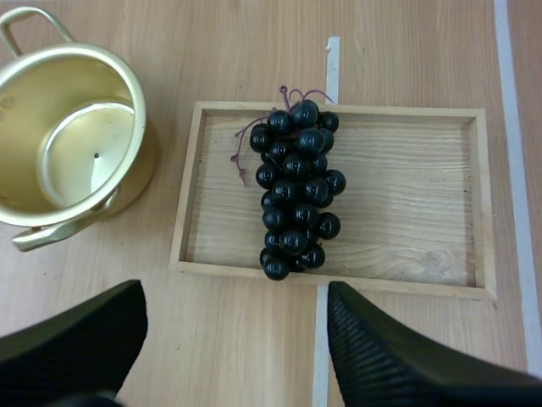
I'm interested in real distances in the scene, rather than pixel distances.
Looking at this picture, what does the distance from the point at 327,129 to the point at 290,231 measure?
9.1cm

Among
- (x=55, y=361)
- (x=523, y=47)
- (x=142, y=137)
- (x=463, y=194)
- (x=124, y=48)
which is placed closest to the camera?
(x=55, y=361)

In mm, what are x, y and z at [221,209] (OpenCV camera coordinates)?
(-48, 3, 303)

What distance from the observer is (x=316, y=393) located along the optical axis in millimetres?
267

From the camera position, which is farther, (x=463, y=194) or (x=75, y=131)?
(x=75, y=131)

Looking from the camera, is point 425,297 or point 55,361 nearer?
point 55,361

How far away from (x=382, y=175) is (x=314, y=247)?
98 mm

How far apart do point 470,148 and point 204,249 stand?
25.1 centimetres

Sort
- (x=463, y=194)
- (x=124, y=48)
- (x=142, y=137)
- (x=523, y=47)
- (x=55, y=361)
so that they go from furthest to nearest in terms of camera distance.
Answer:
(x=124, y=48), (x=523, y=47), (x=463, y=194), (x=142, y=137), (x=55, y=361)

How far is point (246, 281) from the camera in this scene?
294mm

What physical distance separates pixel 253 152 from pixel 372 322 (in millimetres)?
247

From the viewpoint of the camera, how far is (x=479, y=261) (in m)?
0.26

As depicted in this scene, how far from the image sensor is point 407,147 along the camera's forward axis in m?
0.30

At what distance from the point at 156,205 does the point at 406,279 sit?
0.24 metres

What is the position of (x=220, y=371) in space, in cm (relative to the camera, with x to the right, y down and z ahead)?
(-4.5, 14.1, 27.9)

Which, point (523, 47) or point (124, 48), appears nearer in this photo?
point (523, 47)

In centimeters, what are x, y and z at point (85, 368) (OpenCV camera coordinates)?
(-4.7, 4.1, 8.2)

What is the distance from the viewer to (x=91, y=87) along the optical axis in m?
0.32

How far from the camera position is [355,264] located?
0.28m

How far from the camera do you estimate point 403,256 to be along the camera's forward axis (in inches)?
10.86

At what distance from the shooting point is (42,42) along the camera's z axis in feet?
1.26

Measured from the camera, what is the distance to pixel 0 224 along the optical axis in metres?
0.34

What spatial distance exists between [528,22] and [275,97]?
0.839 ft
